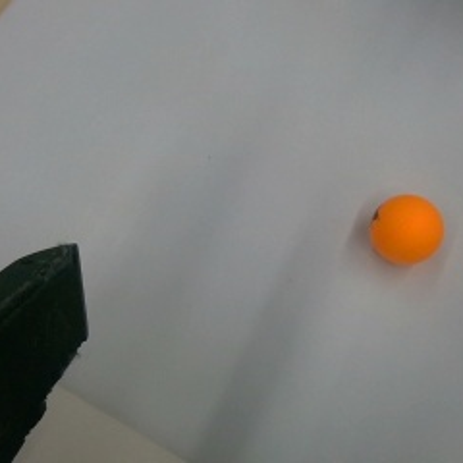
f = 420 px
Prompt: Edge to edge, how wide is the orange ball at column 406, row 228? A rough figure will do.
Response: 4 centimetres

Prompt: What depth does the camera see the orange ball at column 406, row 228 at? A rough figure will do.
Response: 23 centimetres

